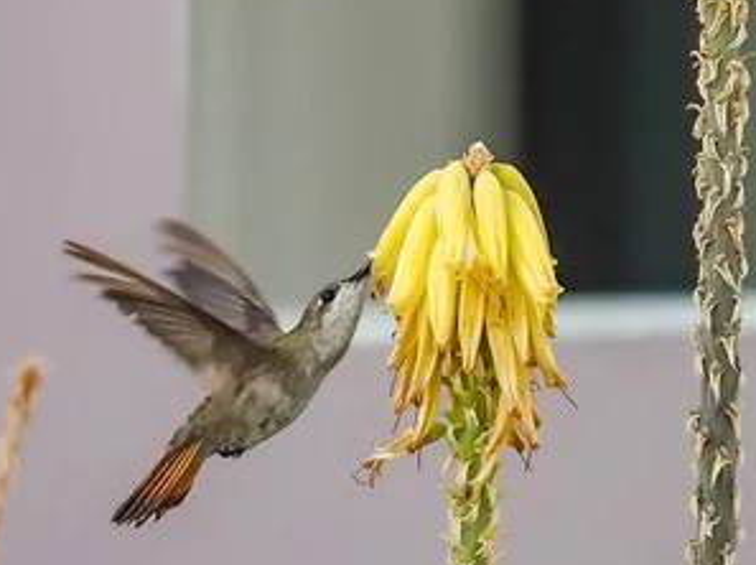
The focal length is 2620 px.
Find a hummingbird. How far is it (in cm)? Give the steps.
Location: (222, 352)
Opposite edges: (179, 505), (230, 258)
Span in the image = sqrt((230 - 179)^2 + (505 - 258)^2) = 252 px
True span ≈ 6.4 cm
Distance from the camera = focal length * true span / span in the image = 2620 * 6.4 / 252 = 66.5 cm
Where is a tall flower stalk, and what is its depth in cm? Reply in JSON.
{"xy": [484, 388], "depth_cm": 55.5}
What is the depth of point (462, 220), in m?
0.555
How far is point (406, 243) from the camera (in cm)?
56.6
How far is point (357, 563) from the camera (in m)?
0.824
